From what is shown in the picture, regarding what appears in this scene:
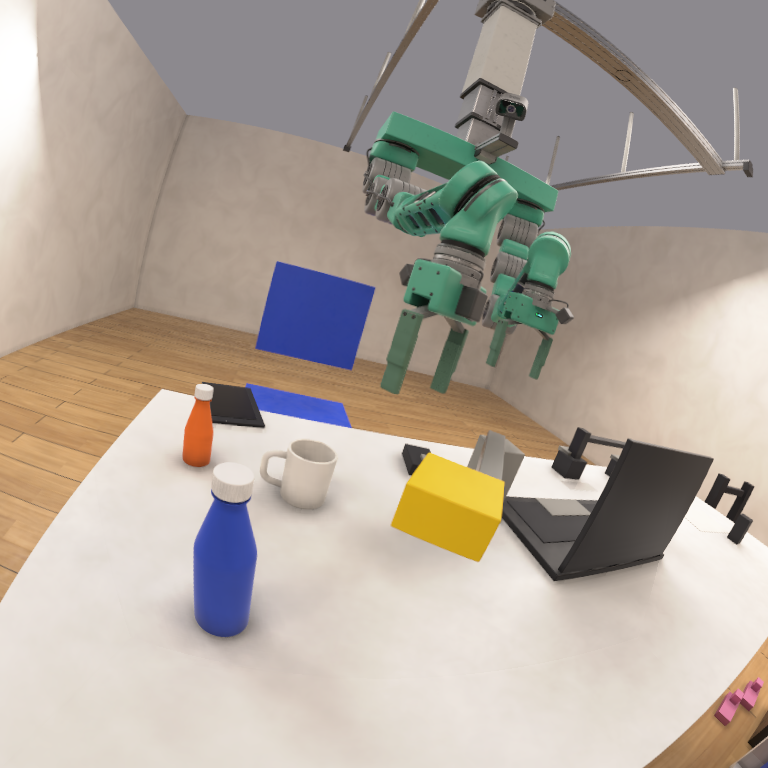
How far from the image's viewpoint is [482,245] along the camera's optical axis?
39.8 centimetres

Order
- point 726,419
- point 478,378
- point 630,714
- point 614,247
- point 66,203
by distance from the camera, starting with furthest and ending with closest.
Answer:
point 478,378
point 614,247
point 726,419
point 66,203
point 630,714

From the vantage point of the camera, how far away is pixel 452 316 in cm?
42.1

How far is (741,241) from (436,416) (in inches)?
148.70

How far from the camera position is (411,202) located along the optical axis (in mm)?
604

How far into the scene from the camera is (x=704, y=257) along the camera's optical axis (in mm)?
2735

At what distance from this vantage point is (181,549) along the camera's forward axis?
36.7cm

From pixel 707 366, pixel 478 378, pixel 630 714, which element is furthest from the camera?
pixel 478 378

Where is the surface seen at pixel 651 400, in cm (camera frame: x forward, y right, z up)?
(326.4, 282.5, -17.4)

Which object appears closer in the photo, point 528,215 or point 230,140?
point 528,215

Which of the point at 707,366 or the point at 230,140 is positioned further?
the point at 230,140

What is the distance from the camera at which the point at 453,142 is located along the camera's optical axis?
2.992 feet

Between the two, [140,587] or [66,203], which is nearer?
[140,587]

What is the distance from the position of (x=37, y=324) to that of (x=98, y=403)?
4.718ft

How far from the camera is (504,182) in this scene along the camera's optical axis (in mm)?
380

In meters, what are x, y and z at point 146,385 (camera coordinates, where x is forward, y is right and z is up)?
(2.399, -1.761, -0.011)

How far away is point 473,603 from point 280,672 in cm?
26.8

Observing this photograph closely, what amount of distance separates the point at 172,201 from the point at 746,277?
688.8 centimetres

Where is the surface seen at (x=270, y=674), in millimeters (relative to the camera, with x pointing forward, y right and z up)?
(258, -103, -263)

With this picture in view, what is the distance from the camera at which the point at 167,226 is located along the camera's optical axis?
14.319 ft

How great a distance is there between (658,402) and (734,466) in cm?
112.6

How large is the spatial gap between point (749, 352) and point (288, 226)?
562.5 cm

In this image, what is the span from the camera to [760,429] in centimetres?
201.4
